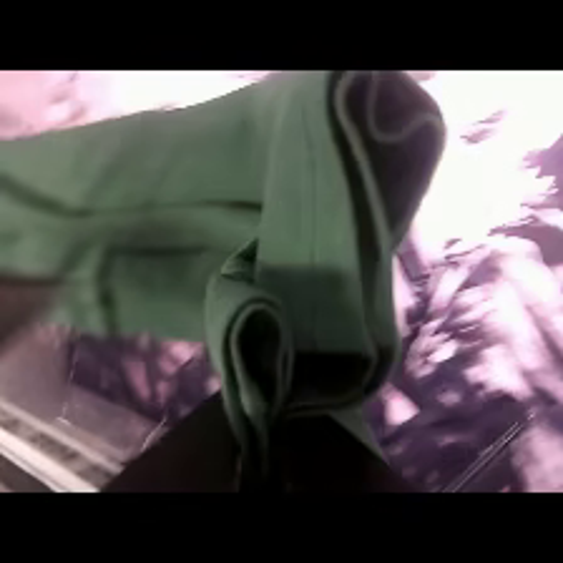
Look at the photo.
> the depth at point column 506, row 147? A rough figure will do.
11 in
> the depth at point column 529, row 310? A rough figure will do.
11 in
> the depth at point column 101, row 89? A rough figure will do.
18 in
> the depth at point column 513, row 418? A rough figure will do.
12 in
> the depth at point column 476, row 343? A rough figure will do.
12 in
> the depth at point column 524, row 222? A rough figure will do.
11 in
